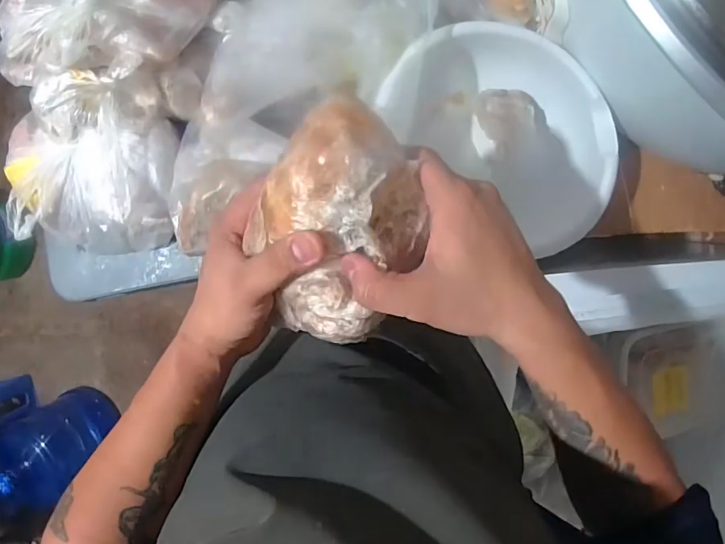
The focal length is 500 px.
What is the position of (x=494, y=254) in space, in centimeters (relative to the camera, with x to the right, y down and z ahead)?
(7.8, -1.2, 29.0)

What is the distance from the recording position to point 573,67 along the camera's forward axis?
488 millimetres

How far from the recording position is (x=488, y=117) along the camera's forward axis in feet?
1.776

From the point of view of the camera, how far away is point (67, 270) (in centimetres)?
61.8

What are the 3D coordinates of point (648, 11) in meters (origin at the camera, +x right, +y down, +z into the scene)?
(0.250, -0.235, 0.339)

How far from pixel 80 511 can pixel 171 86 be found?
1.482 feet

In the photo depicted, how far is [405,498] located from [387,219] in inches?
6.63

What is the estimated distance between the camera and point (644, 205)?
1.942 feet

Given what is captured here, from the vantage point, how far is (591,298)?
0.570m

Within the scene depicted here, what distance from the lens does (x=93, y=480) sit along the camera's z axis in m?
0.290

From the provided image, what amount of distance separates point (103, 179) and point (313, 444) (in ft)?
1.288

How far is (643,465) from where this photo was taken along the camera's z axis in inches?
11.35

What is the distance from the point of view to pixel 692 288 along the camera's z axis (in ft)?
1.873

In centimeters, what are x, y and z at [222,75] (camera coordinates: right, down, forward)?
(-15.6, -23.4, 53.6)

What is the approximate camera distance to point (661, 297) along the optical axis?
0.652m
